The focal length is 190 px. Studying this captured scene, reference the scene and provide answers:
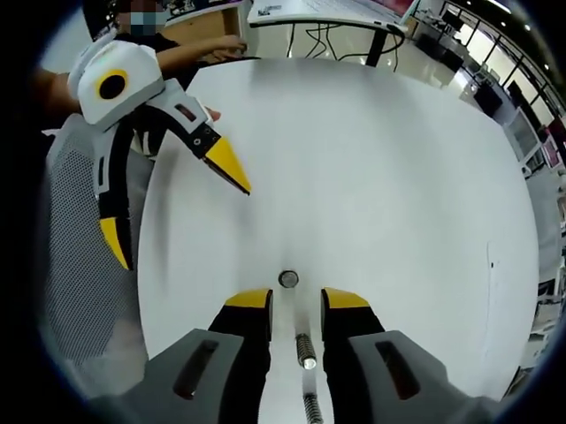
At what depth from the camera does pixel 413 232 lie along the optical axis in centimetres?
20.3

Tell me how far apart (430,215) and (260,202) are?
0.231 m

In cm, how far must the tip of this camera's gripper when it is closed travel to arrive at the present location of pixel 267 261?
7.0

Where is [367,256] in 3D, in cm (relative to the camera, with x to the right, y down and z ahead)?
(8.6, 5.4, 19.4)

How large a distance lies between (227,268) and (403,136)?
1.061 feet

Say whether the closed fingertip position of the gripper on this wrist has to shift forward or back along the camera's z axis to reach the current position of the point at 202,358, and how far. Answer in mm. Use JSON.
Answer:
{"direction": "back", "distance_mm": 83}

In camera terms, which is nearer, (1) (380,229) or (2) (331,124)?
(1) (380,229)

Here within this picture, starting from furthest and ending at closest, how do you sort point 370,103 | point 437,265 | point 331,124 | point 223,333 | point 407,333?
1. point 370,103
2. point 331,124
3. point 437,265
4. point 407,333
5. point 223,333

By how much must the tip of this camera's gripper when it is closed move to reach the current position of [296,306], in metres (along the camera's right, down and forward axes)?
(0.002, 0.039, 0.050)

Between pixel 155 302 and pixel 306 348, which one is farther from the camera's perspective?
pixel 155 302

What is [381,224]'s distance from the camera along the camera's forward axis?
20.6 centimetres

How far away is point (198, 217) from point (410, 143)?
0.334 metres

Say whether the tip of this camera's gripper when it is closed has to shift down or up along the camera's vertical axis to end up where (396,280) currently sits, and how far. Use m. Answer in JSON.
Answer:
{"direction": "down", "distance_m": 0.023}

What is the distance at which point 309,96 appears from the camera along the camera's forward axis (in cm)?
27.4

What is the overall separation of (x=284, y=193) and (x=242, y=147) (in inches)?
3.50

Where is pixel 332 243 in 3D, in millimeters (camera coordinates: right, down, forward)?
(46, 38, 198)

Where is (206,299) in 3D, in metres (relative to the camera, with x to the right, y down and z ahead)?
(-0.092, 0.100, 0.172)

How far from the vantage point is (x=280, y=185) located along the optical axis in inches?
8.61

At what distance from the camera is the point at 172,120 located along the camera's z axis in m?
0.121

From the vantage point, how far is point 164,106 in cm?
11.3

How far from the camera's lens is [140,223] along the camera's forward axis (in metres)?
0.202

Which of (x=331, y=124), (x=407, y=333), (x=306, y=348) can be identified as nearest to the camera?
(x=306, y=348)

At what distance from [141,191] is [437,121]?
568 millimetres

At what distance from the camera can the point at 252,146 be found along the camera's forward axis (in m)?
0.237

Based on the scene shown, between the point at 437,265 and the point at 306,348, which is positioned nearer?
the point at 306,348

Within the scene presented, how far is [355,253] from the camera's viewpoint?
19.4 centimetres

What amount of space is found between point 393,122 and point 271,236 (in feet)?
0.907
